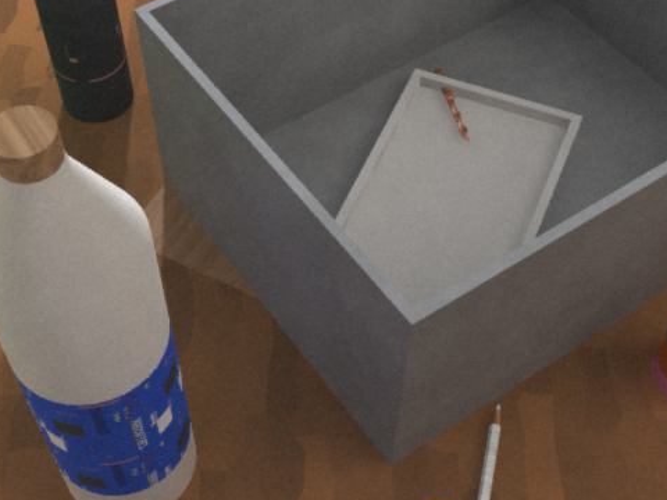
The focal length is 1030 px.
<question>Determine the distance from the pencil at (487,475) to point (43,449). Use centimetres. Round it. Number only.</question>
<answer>29</answer>
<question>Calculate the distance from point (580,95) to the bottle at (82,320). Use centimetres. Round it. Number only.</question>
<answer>55</answer>
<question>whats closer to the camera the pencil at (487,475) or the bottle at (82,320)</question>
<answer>bottle</answer>
